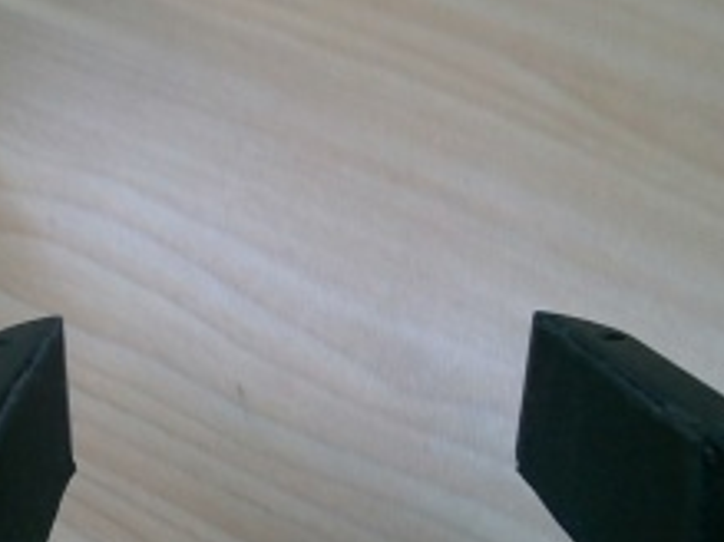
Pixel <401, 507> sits 16.4 cm from the camera.
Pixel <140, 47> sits 23.2 cm from the camera.
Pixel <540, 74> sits 23.4 cm from the camera.
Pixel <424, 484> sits 16.7 cm from the camera.
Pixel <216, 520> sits 15.9 cm from the camera.
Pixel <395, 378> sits 18.0 cm from the camera.
